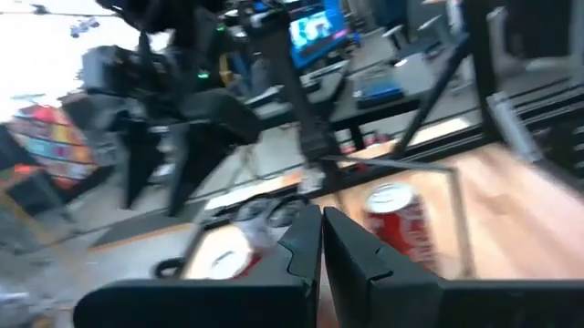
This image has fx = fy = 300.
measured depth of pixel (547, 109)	63 cm.
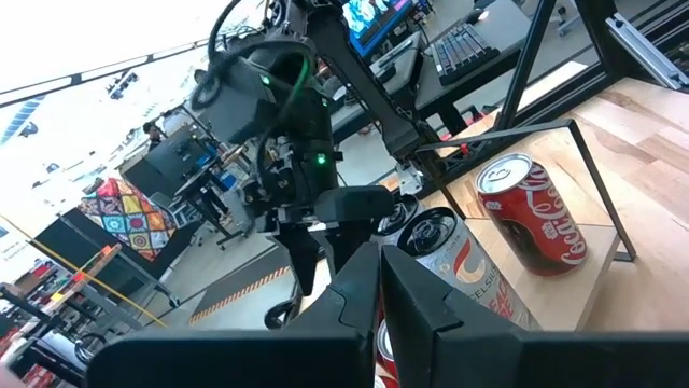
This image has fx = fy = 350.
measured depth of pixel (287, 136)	33 cm.
